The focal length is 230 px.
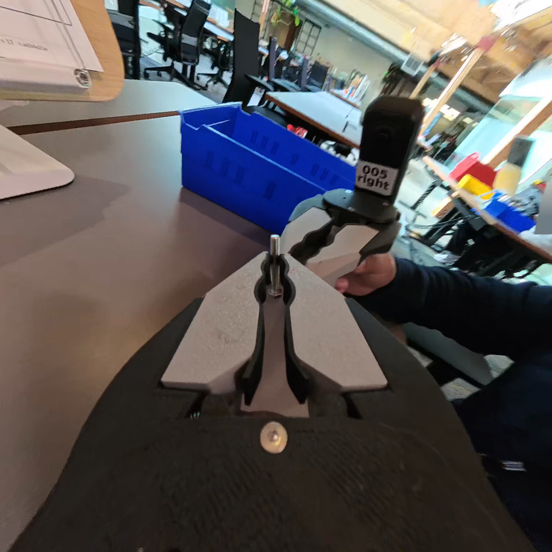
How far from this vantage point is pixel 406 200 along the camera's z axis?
412.6 cm

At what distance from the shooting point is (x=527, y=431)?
262mm

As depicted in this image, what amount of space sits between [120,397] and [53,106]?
543 mm

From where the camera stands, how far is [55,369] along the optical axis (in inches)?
6.25

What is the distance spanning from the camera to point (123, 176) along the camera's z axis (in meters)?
0.327

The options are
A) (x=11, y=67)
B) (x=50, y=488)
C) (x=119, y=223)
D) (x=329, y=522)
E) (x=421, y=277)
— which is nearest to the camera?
(x=329, y=522)

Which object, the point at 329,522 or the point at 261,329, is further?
the point at 261,329

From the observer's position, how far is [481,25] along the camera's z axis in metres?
4.760

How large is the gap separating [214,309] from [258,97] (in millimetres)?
5590

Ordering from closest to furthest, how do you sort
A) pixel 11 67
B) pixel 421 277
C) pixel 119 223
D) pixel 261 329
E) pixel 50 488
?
pixel 261 329 → pixel 50 488 → pixel 11 67 → pixel 119 223 → pixel 421 277

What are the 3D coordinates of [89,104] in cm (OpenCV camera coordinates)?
(-34.3, -31.6, 42.7)

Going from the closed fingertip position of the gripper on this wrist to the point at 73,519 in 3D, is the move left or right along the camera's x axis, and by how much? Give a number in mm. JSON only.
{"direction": "left", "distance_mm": 34}

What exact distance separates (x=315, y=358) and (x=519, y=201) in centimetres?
302.3

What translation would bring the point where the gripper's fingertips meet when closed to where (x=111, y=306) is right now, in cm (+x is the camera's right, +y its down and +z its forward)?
(-14.2, 4.1, 4.8)

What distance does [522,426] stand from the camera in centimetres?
26.9

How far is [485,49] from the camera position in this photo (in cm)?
490.3

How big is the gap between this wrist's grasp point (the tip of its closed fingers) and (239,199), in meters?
0.229

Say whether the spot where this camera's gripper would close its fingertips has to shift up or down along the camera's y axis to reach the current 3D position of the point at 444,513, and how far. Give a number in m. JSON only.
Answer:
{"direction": "down", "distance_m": 0.056}

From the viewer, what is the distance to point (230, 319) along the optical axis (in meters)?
0.085

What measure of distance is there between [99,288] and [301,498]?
234 mm

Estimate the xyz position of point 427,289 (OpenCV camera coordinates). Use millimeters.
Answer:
(218, 19, 333)

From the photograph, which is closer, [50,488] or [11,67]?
[50,488]

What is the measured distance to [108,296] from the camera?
0.676ft

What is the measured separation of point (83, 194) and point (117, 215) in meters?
0.048

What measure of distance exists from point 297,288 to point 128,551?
82 millimetres

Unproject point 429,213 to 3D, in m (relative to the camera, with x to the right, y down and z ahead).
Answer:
(2.723, -1.117, 4.119)

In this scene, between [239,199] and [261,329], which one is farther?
[239,199]
